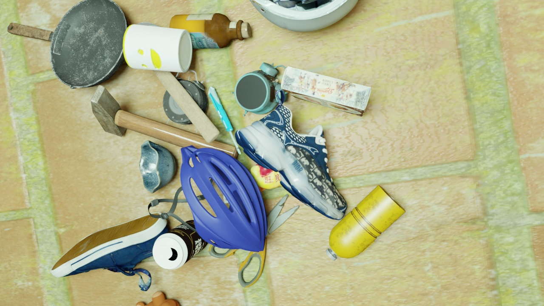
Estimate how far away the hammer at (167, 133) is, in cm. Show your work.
Edge pixels: (94, 92), (235, 157)
True size parallel to the image plane ≈ 31.7 cm
Size in the image = √((235 - 94)² + (157 - 92)²) = 155 px
Focal length ≈ 390 px
Distance from the camera = focal length × true size / size in the image = 390 × 31.7 / 155 = 79.8 cm
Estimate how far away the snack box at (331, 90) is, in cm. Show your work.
Edge pixels: (281, 79), (367, 102)
True size parallel to the image plane ≈ 16.1 cm
Size in the image = √((367 - 281)² + (102 - 79)²) = 89 px
Distance from the camera = focal length × true size / size in the image = 390 × 16.1 / 89 = 70.6 cm
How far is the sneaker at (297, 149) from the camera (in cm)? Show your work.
Edge pixels: (245, 126), (343, 217)
True size parallel to the image plane ≈ 24.8 cm
Size in the image = √((343 - 245)² + (217 - 126)²) = 134 px
Distance from the camera = focal length × true size / size in the image = 390 × 24.8 / 134 = 72.2 cm
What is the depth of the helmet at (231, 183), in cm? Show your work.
Edge pixels: (205, 147), (240, 248)
True size parallel to the image plane ≈ 20.8 cm
Size in the image = √((240 - 205)² + (248 - 147)²) = 107 px
Distance from the camera = focal length × true size / size in the image = 390 × 20.8 / 107 = 75.8 cm
